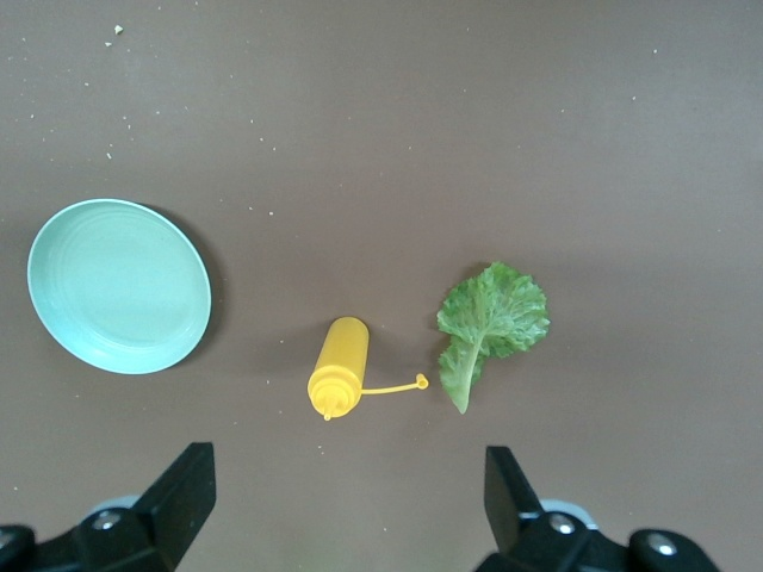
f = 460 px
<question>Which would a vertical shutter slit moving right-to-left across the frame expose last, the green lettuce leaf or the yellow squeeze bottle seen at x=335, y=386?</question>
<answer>the yellow squeeze bottle</answer>
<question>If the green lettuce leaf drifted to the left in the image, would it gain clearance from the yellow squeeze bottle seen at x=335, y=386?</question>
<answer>no</answer>
